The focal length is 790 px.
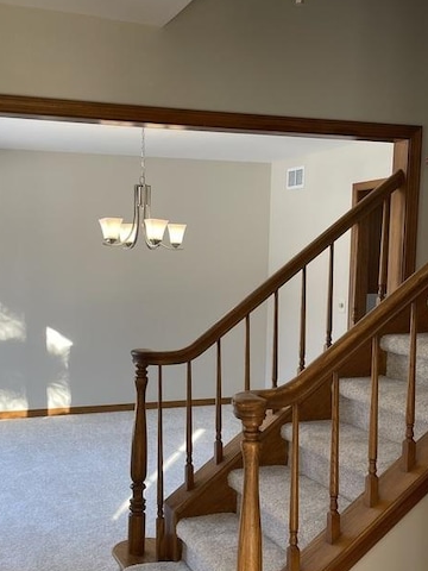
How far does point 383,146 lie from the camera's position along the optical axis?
6134 millimetres

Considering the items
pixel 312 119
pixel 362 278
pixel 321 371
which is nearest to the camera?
pixel 321 371

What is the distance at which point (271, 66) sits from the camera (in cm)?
346

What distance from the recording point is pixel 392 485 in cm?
259

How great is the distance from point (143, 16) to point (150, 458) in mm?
3491

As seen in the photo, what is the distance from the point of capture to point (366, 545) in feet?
8.25

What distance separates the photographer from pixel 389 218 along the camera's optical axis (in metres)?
3.90

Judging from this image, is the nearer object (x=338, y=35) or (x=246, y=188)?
(x=338, y=35)

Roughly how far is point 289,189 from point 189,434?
15.1ft

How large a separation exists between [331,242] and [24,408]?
4.46 m

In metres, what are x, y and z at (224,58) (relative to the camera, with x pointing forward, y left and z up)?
(3.38, -0.04, 0.94)

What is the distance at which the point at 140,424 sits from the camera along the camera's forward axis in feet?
11.3

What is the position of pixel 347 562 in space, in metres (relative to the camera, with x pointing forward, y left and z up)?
(2.49, -0.43, -0.89)

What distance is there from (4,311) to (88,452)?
6.14 feet

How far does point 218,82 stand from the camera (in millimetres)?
3377

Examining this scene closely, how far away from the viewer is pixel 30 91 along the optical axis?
3.11 metres

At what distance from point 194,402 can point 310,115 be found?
4804mm

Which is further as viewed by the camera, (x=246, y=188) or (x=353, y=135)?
(x=246, y=188)

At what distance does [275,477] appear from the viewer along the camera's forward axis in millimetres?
3307

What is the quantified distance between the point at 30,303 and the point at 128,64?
4.40 metres

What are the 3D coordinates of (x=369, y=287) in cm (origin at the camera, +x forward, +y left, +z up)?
(628, -123, -2)

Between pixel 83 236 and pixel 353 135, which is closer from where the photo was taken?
pixel 353 135

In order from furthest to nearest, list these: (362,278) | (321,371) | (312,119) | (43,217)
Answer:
(43,217) → (362,278) → (312,119) → (321,371)
